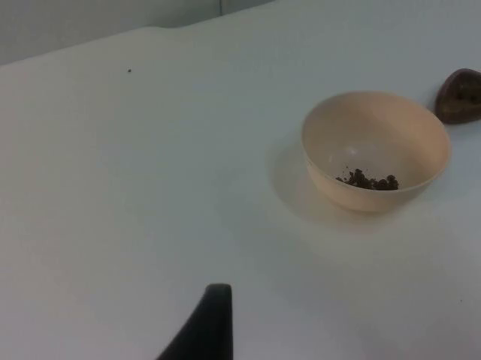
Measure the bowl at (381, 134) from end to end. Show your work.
Actual span ≈ 14.0 cm
Edges: (304, 151), (450, 151)
Span in the image = 450 - 304 = 146 px
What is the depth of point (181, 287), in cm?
43.4
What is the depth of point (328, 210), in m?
0.49
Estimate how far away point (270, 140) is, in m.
0.56
